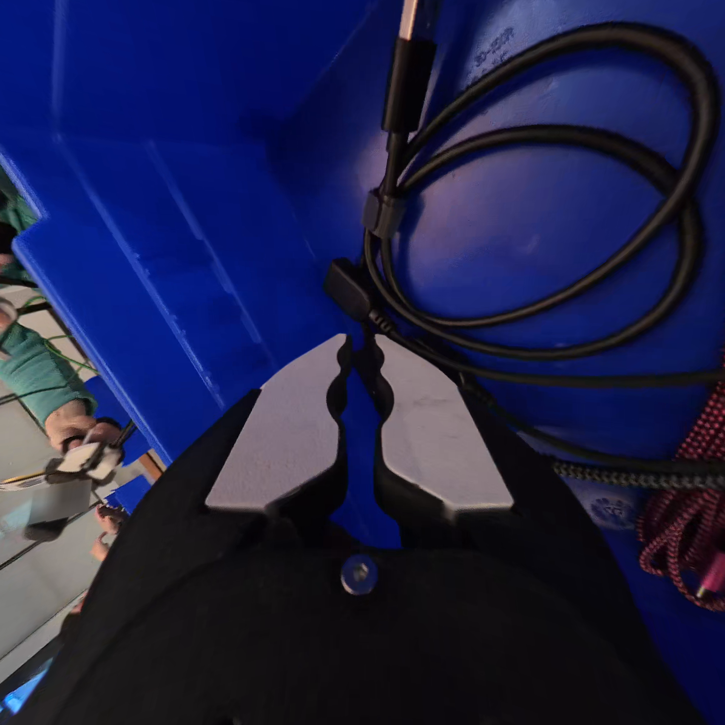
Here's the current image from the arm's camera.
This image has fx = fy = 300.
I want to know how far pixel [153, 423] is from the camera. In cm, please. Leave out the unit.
9.7
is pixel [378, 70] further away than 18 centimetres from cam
no
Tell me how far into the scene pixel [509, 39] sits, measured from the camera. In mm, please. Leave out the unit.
85
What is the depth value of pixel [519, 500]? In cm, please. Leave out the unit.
6.4
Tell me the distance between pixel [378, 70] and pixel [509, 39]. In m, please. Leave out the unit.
0.043
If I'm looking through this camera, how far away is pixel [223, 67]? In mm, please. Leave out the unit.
100
